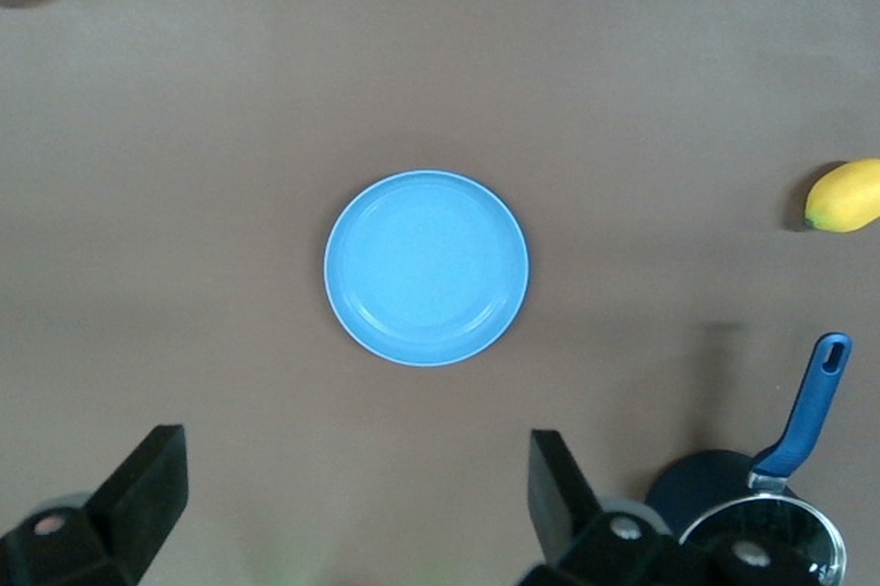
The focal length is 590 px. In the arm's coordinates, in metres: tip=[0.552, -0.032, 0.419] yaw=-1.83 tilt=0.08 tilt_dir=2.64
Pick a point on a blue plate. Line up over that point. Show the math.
Blue plate: at (425, 259)
Going straight down, the gripper lands at: (394, 211)
Error right in the picture: about 0.031 m
Error up in the picture: about -0.049 m
Picture right, in the arm's axes = (cos(yaw), sin(yaw)) = (cos(-1.83), sin(-1.83)) = (-0.256, -0.967)
Picture up, in the arm's axes = (-sin(yaw), cos(yaw)) = (0.967, -0.256)
Move = error right * picture right + error up * picture up = 0.031 * (-0.256, -0.967) + (-0.049) * (0.967, -0.256) = (-0.055, -0.017) m
New position = tip + move = (0.552, -0.032) + (-0.055, -0.017) = (0.497, -0.049) m
Length of the move = sqrt((-0.055)^2 + (-0.017)^2) = 0.058 m
Lined up before moving (within 0.02 m)? 0.058 >= 0.02, so no
